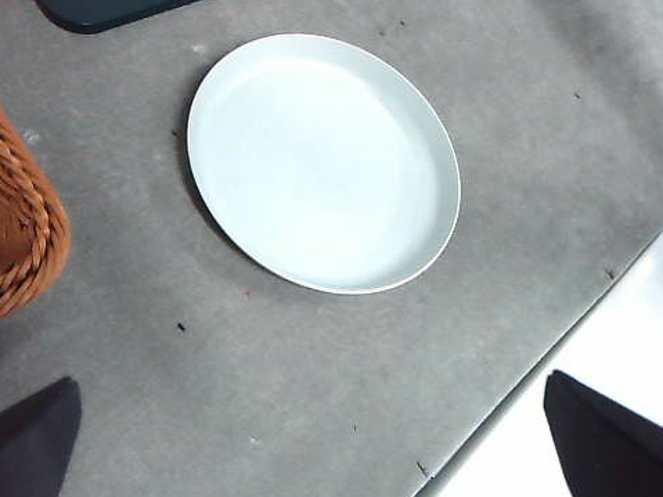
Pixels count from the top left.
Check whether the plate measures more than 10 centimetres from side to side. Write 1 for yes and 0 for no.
1
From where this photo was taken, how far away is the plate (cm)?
41.9 centimetres, roughly.
